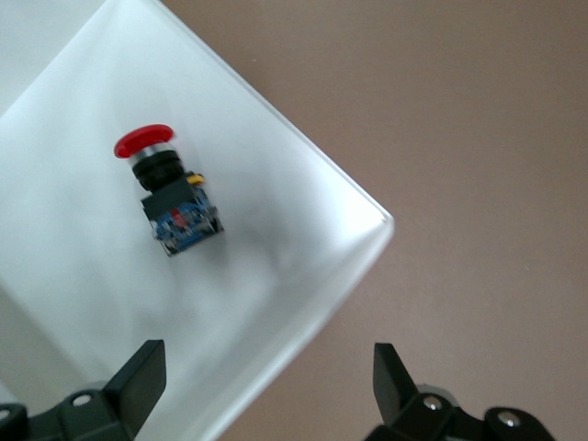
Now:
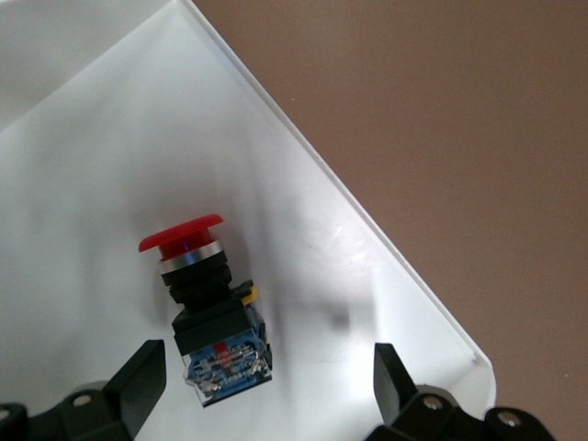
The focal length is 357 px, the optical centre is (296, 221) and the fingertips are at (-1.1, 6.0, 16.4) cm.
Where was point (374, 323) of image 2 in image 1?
[299, 196]
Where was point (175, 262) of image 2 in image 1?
[137, 156]
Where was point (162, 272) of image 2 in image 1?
[131, 166]
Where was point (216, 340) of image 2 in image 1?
[171, 208]
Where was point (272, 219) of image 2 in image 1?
[215, 131]
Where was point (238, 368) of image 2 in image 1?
[189, 226]
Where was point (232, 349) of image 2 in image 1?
[184, 213]
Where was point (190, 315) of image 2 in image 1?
[152, 192]
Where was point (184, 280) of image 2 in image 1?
[144, 168]
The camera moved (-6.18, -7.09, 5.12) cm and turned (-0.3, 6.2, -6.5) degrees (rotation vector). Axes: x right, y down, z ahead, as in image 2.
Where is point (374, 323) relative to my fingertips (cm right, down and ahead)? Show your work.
Match in image 1: (299, 196)
Lens distortion: small
Without the rotation = (299, 196) rotated by (0.3, -6.2, 6.5) degrees = (263, 192)
Disparity in y = 192 - 323 = -131 px
Pixels from centre = 192 - 221 = -29 px
Depth = (focal length * move down - pixels from centre * move ahead) / disparity = (357 * (-7.09) - (-29) * 5.12) / (-131) = (-2531.13 - (-148.48)) / (-131) = -2382.65 / (-131) = 18.2 cm
Right of the camera = (x - centre x) * depth / focal length = (374 - 296) * 18.2 / 357 = 4.0 cm
Down from the camera = (y - centre y) * depth / focal length = (323 - 221) * 18.2 / 357 = 5.2 cm
Offset = (right, down, depth) - fingertips = (4.0, 5.2, 18.2) - (-1.1, 6.0, 16.4) = (5.1, -0.8, 1.8) cm
Would the fingertips close on that exact spot? no
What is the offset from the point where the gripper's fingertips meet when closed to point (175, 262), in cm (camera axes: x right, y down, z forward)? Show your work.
Match in image 1: (137, 156)
Lens distortion: small
Without the rotation = (137, 156) rotated by (0.3, -6.2, 6.5) degrees = (97, 130)
Disparity in y = 130 - 262 = -132 px
Pixels from centre = 130 - 221 = -91 px
Depth = (focal length * move down - pixels from centre * move ahead) / disparity = (357 * (-7.09) - (-91) * 5.12) / (-132) = (-2531.13 - (-465.92)) / (-132) = -2065.21 / (-132) = 15.6 cm
Right of the camera = (x - centre x) * depth / focal length = (175 - 296) * 15.6 / 357 = -5.3 cm
Down from the camera = (y - centre y) * depth / focal length = (262 - 221) * 15.6 / 357 = 1.8 cm
Offset = (right, down, depth) - fingertips = (-5.3, 1.8, 15.6) - (-1.1, 6.0, 16.4) = (-4.2, -4.2, -0.8) cm
Would the fingertips close on that exact spot? no
